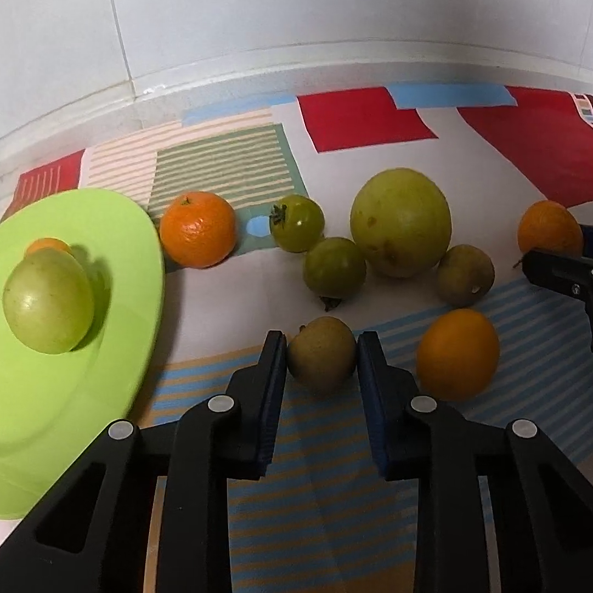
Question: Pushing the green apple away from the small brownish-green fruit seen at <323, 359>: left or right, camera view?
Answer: left

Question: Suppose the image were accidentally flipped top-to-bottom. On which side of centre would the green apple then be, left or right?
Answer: left

